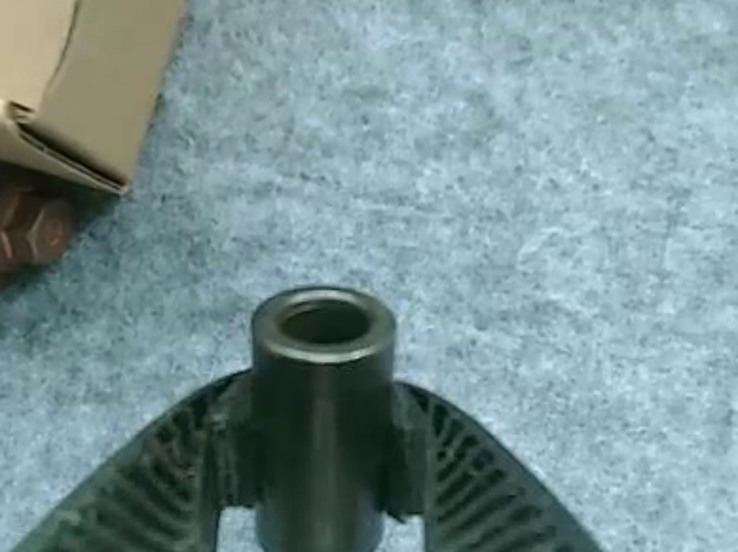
Query: Looking at this photo, is the surface at (x=57, y=78) farther from the camera than the surface at (x=522, y=420)? (Y/N)
Result: N.
Query: What is the distance between the camera and the surface at (x=543, y=545), in inches? A rough figure will do. Digits only.
Result: 4
Query: how far away is the surface at (x=277, y=281) from the camera in this shot
In inches, please. A rough figure will do. Digits only.
Result: 7
Query: What's the camera's distance to the surface at (x=69, y=423), in inches? A rough figure will do. Digits only.
Result: 7
Query: In this picture, how far from the camera is the surface at (x=376, y=192), in inches? A rough figure will do. Digits only.
Result: 7
Query: What's the distance from my viewpoint to the surface at (x=509, y=209), in inches? A rough figure will do. Digits only.
Result: 7
Query: So how far is the surface at (x=509, y=209) from the surface at (x=376, y=192), in inches? A rough figure will do. Digits only.
Result: 1
